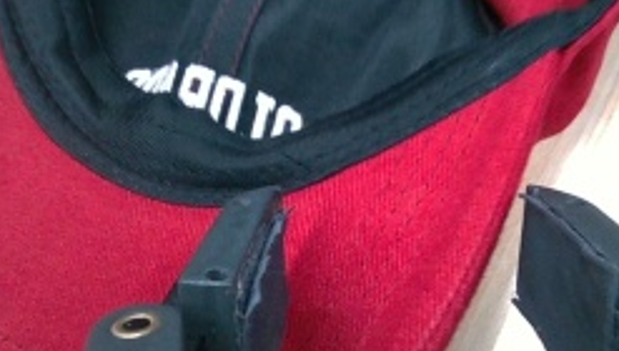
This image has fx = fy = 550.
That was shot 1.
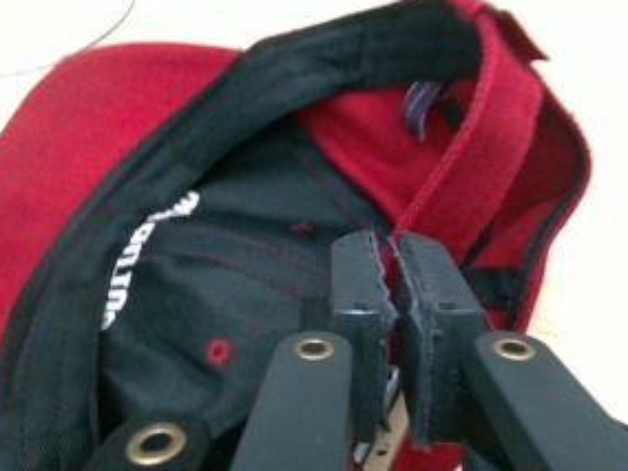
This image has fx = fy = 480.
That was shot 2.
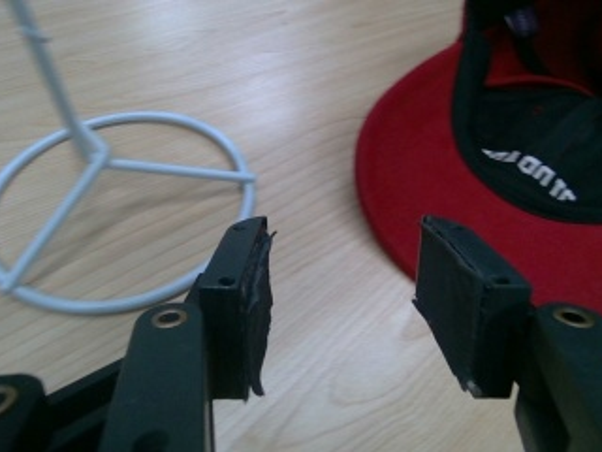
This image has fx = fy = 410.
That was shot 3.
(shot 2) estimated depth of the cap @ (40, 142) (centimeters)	23.2
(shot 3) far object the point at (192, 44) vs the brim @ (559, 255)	point at (192, 44)
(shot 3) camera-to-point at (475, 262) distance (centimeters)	7.7
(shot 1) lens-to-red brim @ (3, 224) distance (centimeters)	14.1
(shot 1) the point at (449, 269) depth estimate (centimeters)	10.7
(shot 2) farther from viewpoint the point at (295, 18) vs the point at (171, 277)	point at (295, 18)
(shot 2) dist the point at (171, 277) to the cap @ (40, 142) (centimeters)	11.3
